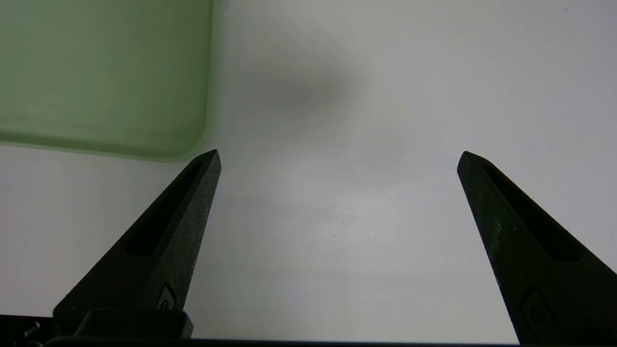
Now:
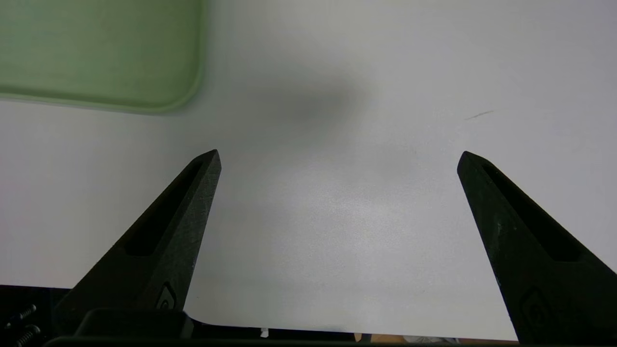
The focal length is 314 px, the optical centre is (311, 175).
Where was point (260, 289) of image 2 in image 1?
[259, 320]
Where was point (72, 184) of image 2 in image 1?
[84, 223]
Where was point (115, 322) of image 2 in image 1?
on the gripper
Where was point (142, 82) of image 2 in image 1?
[152, 130]
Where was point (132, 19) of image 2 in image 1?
[144, 72]
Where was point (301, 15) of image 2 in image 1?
[302, 71]
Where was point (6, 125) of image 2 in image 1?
[23, 168]
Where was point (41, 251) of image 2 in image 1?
[53, 284]
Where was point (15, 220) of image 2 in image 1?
[28, 256]
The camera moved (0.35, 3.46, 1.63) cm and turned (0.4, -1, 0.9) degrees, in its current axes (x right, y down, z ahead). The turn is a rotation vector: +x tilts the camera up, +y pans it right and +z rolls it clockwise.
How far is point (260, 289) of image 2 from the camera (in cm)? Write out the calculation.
Same point in image 1: (259, 320)
Lens distortion: small
With the camera's turn undone = (259, 320) rotated by (-0.4, 1, -0.9) degrees = (267, 323)
Parallax in y = 323 − 289 = 34 px
Pixels from centre = 323 − 175 = 148 px
Depth = (focal length × move down − pixels from centre × move ahead) / parallax = (314 × 3.46 − 148 × 1.63) / 34 = (1086.44 − 241.24) / 34 = 845.2 / 34 = 24.9 cm
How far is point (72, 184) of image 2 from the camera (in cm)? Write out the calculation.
Same point in image 1: (84, 223)
Lens distortion: small
With the camera's turn undone = (84, 223) rotated by (-0.4, 1, -0.9) degrees = (93, 228)
Parallax in y = 228 − 184 = 44 px
Pixels from centre = 228 − 175 = 53 px
Depth = (focal length × move down − pixels from centre × move ahead) / parallax = (314 × 3.46 − 53 × 1.63) / 44 = (1086.44 − 86.39) / 44 = 1000.05 / 44 = 22.7 cm
